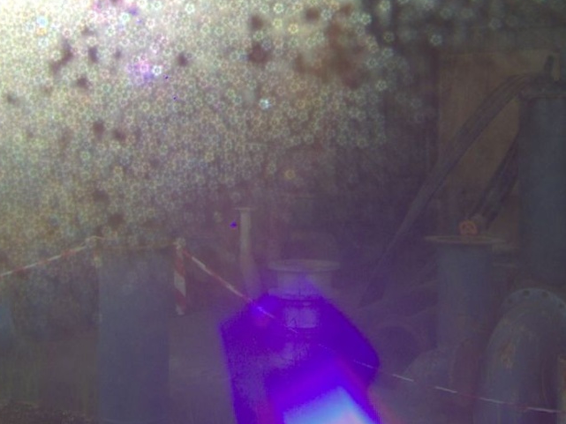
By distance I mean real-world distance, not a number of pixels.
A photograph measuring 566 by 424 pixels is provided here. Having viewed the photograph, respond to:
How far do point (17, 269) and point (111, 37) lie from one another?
50.2ft

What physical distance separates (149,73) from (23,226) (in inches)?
612

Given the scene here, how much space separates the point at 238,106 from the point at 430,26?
501 cm

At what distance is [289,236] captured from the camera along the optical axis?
1068 cm

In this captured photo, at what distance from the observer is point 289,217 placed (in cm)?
1068

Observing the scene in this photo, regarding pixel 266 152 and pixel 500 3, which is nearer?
pixel 500 3

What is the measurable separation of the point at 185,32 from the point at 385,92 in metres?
4.93

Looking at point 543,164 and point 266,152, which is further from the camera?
point 266,152

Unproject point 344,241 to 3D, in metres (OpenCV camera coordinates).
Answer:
(0.74, 0.34, 10.99)

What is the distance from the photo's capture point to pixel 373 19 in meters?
18.4

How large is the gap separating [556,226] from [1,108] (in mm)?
10017

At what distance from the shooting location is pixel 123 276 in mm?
7559

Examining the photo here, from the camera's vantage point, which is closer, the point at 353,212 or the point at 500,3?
the point at 353,212

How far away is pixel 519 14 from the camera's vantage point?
17.5 m

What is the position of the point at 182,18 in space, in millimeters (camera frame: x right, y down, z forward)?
(-1983, -3658, 16708)

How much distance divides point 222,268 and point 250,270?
0.44 metres

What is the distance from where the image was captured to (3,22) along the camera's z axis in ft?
65.9

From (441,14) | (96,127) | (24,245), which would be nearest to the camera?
(24,245)

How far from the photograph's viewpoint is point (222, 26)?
19517mm

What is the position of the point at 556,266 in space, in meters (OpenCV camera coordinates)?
(1.88, 0.35, 6.34)

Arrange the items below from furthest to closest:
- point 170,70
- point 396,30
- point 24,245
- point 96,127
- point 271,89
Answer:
point 170,70, point 271,89, point 396,30, point 96,127, point 24,245

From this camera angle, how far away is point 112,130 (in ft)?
53.3

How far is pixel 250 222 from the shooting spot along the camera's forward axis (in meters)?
8.63
